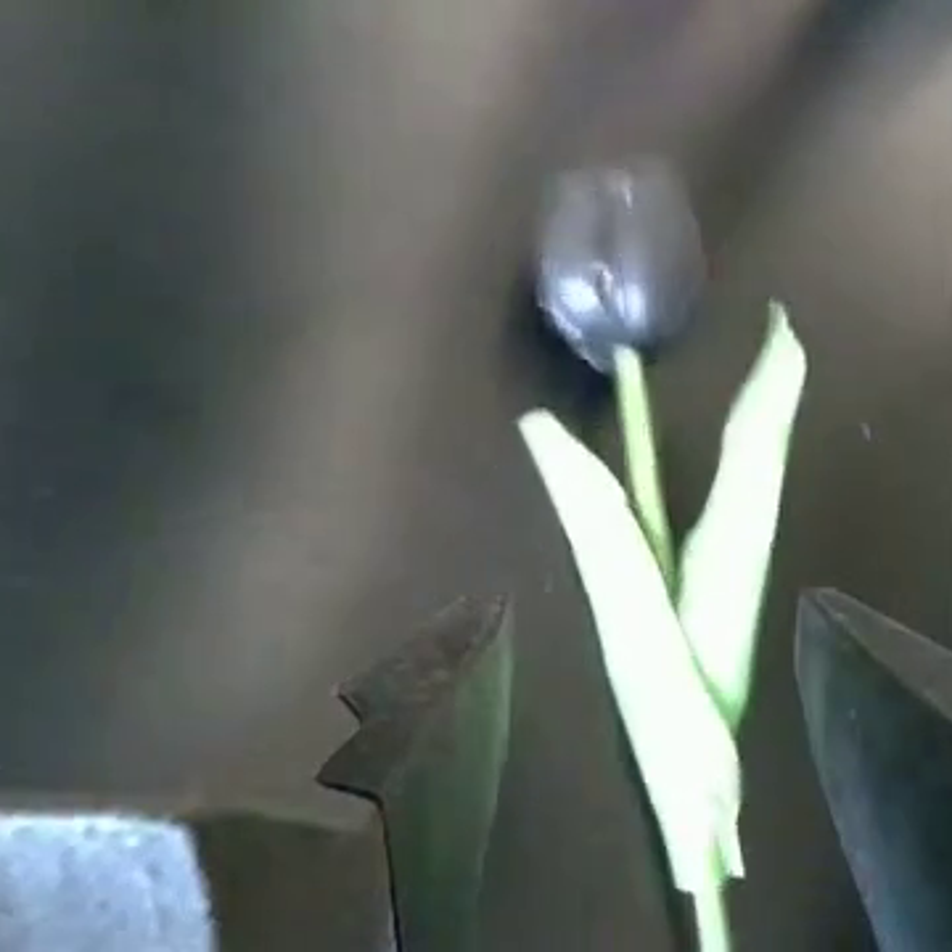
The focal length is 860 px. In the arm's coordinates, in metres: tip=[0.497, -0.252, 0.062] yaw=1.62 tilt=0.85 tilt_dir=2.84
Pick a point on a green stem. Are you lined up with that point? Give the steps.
Green stem: pixel (625, 360)
Going straight down, the gripper lands at: (528, 712)
Gap right in the picture ~ 0.014 m
Gap up in the picture ~ 0.070 m
Picture right, in the arm's axes = (cos(yaw), sin(yaw)) = (cos(1.62), sin(1.62)) = (-0.049, 0.999)
Picture up, in the arm's axes = (-sin(yaw), cos(yaw)) = (-0.999, -0.049)
Move = gap right * picture right + gap up * picture up = 0.014 * (-0.049, 0.999) + 0.070 * (-0.999, -0.049) = (-0.071, 0.011) m
Target = tip + move = (0.497, -0.252) + (-0.071, 0.011) = (0.426, -0.241) m
Distance to move = sqrt((-0.071)**2 + 0.011**2) = 0.072 m
Lined up (within 0.02 m)? 0.072 >= 0.02, so no
